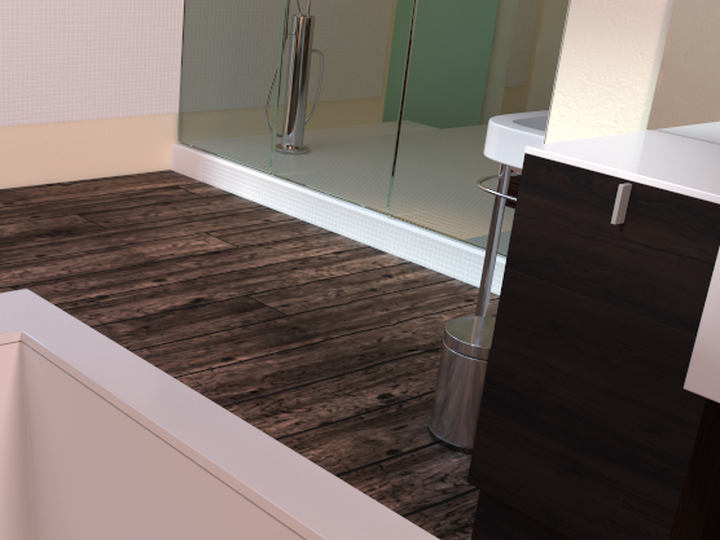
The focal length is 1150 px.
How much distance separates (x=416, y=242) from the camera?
412 cm

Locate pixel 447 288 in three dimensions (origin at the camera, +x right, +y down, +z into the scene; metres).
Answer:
(0.29, 0.06, 3.91)

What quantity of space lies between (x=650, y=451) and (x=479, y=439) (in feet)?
1.18

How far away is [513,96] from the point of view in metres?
3.74

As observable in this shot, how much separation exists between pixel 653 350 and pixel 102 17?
3443 millimetres

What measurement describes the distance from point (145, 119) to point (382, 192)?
1.32m

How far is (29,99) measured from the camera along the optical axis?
4.57 m

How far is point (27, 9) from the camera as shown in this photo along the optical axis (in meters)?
4.45

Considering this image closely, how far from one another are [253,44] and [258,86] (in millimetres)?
166

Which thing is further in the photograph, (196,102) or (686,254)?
(196,102)

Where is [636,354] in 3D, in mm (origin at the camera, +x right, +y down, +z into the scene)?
(432, 133, 1845)

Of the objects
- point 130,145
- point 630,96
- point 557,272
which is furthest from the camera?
point 130,145

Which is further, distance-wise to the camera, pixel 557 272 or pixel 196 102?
pixel 196 102

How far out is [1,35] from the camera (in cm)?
441

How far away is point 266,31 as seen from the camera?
4.57 meters

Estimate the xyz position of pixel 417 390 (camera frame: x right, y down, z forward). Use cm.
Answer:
(15, 32, 307)

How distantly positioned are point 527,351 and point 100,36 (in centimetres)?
322

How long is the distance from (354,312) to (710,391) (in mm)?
1987

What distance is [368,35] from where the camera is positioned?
4.17 m

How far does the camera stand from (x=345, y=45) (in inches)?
168

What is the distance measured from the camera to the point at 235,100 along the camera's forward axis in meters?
4.79

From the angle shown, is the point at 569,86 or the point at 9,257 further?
the point at 9,257

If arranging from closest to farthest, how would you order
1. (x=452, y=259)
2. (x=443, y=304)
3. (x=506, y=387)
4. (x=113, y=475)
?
(x=113, y=475) → (x=506, y=387) → (x=443, y=304) → (x=452, y=259)
